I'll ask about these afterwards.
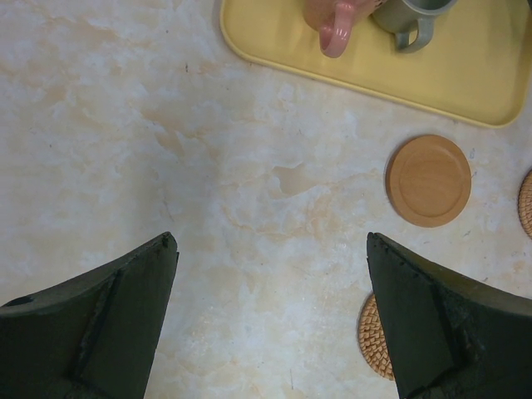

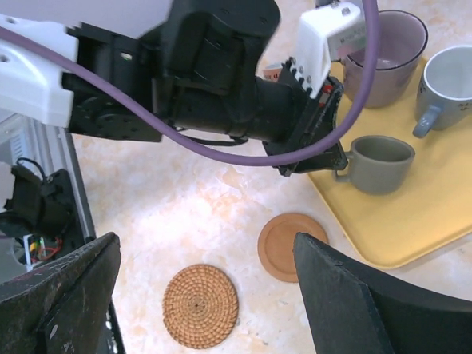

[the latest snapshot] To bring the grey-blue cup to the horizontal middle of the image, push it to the left.
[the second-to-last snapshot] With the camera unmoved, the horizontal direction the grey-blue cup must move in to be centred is left.
